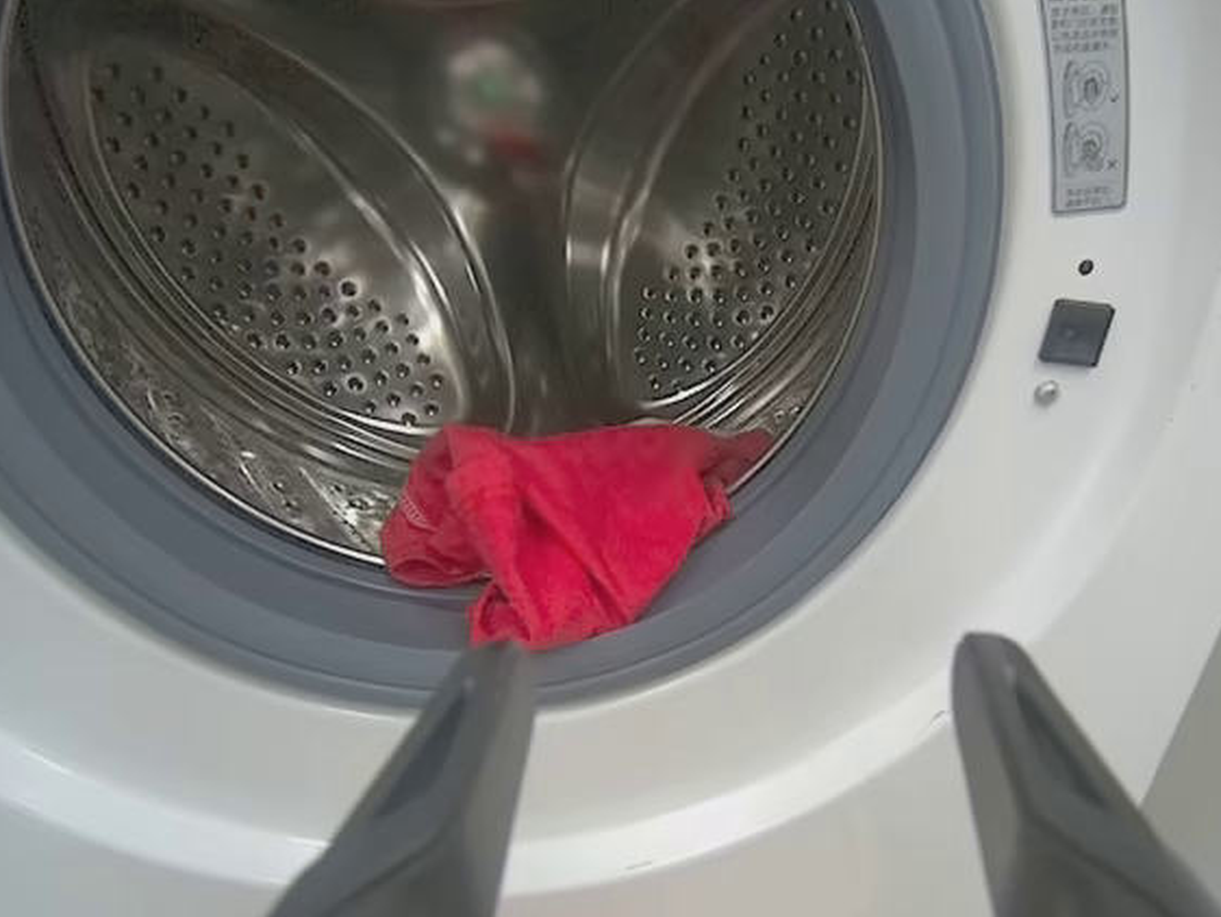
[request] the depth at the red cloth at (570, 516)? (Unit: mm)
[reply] 391 mm.
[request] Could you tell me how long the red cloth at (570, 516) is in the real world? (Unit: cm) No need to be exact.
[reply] 12 cm.
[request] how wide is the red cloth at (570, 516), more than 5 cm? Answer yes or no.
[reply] Yes.
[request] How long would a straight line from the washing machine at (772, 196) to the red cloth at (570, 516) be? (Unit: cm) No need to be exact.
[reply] 37 cm.
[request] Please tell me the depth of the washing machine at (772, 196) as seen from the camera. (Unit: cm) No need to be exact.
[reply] 68 cm.
